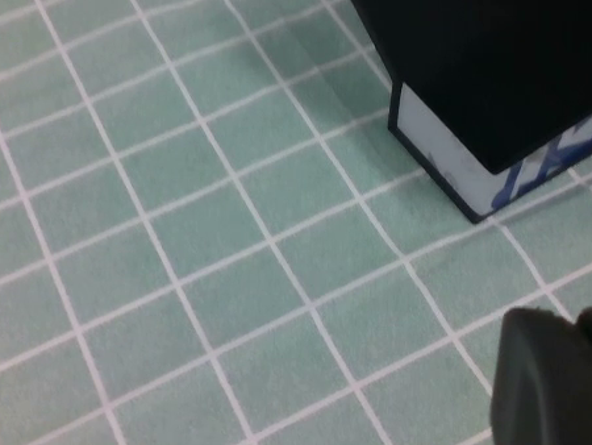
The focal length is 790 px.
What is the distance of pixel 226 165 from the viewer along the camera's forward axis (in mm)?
380

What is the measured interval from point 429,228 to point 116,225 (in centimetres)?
14.3

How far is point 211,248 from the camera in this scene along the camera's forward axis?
357 mm

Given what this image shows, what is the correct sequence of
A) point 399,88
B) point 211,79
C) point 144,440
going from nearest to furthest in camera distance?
point 144,440
point 399,88
point 211,79

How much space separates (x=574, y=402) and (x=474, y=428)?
0.24 m

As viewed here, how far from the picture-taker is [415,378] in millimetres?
324

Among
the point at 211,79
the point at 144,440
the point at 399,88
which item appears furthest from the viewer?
the point at 211,79

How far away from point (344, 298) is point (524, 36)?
0.462 feet

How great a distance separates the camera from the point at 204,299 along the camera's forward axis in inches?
13.59

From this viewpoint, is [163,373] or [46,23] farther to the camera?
[46,23]

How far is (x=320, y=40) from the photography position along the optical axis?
16.38 inches

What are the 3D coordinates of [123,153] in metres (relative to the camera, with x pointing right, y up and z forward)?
(-0.085, 0.034, 0.387)

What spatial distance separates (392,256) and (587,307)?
0.265 ft

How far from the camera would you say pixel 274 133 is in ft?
1.27

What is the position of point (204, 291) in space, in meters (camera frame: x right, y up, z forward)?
(-0.040, -0.030, 0.347)

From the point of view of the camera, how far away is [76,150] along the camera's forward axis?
1.274ft

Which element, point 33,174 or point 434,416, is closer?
point 434,416

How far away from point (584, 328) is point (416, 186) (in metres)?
0.26

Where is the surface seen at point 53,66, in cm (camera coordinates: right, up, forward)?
(-12.9, 8.3, 41.7)

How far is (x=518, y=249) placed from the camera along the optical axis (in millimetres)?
350

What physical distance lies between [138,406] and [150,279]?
0.185ft

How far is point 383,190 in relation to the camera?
368 millimetres

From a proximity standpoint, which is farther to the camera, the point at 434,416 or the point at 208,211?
the point at 208,211
